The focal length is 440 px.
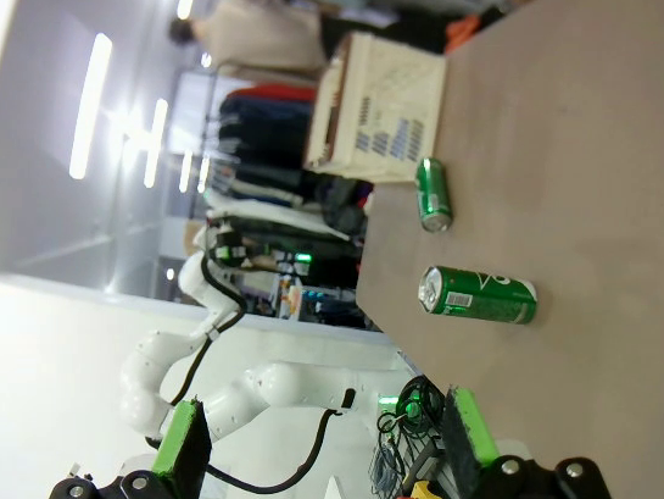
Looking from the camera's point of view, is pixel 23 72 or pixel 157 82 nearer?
pixel 23 72

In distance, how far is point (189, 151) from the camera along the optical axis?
14.306 feet

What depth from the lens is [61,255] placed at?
272.7cm

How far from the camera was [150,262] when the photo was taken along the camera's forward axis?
4518 mm

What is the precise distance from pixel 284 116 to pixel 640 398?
6.248ft

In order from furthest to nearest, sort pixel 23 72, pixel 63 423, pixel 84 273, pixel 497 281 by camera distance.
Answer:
pixel 84 273 > pixel 23 72 > pixel 63 423 > pixel 497 281

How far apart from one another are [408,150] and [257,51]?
6.108 feet

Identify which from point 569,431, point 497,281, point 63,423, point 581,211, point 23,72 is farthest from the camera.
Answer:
point 23,72

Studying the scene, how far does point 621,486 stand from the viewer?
275mm

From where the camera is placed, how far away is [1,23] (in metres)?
1.440

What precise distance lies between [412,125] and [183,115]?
13.254 feet

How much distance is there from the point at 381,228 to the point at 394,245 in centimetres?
12.5

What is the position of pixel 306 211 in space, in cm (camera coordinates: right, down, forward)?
(-12.0, -17.9, 208.7)

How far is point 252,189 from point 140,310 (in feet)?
2.524

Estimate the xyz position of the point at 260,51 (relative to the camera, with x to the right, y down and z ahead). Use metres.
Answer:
(-0.400, -1.127, 2.331)

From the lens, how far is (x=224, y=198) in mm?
2050

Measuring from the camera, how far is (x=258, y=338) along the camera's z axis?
182.2 cm

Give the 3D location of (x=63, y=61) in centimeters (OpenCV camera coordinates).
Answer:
(-175.3, -126.3, 236.8)

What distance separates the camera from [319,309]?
335.0 centimetres

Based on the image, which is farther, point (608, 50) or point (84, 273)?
point (84, 273)

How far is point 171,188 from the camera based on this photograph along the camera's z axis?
4.705 metres

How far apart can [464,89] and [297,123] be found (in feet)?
4.443

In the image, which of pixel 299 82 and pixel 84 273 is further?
pixel 84 273
